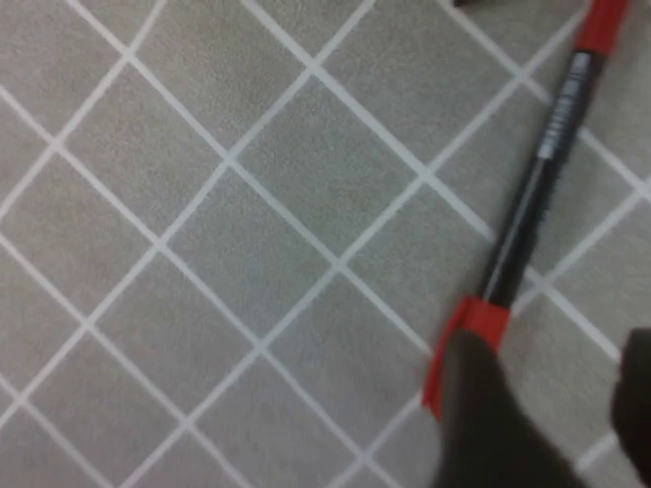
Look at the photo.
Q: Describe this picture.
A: A thin stick-like object, black in the middle and red towards both ends, lies on a grey surface with a grid of pale lines, with blurry dark shapes at the lower right.
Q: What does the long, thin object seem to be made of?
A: Probably plastic
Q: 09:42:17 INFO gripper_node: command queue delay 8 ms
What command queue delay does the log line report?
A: 8 ms
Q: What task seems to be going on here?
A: Probably picking up the stick-like object
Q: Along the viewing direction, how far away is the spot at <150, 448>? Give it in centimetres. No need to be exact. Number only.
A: 21
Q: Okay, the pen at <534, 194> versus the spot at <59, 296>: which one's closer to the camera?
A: pen at <534, 194>
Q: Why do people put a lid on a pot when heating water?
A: A lid keeps the heat in, so the water boils sooner.
